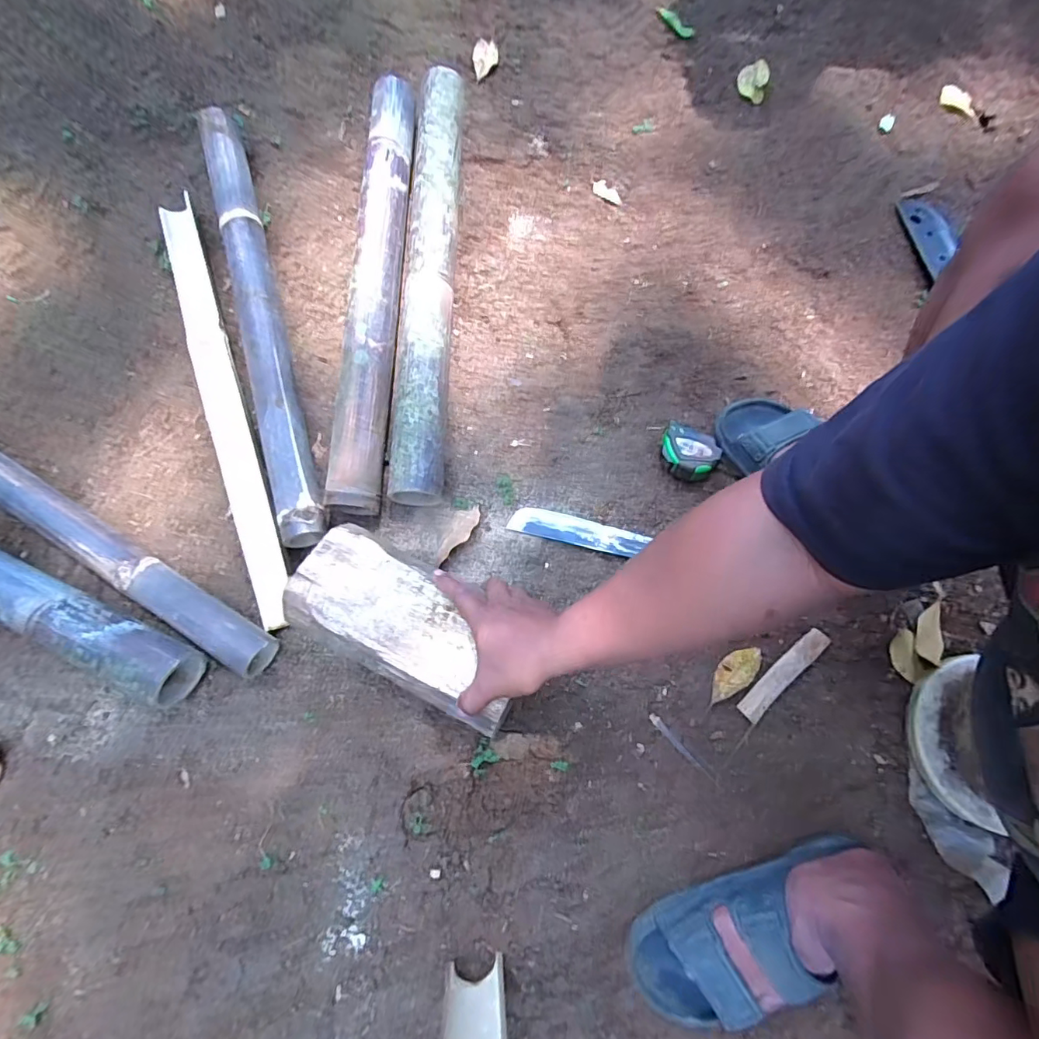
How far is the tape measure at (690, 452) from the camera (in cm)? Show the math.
Opposite edges: (661, 440), (719, 464)
Actual size ≈ 8.6 cm
Size in the image = √((719 − 661)² + (464 − 440)²) = 63 px
Focal length ≈ 500 px
Depth = focal length × actual size ÷ size in the image = 500 × 8.6 ÷ 63 = 68.3 cm
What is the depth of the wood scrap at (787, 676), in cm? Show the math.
Opposite edges: (822, 632), (743, 717)
Actual size ≈ 14.5 cm
Size in the image = √((822 − 743)² + (717 − 632)²) = 116 px
Depth = focal length × actual size ÷ size in the image = 500 × 14.5 ÷ 116 = 62.5 cm
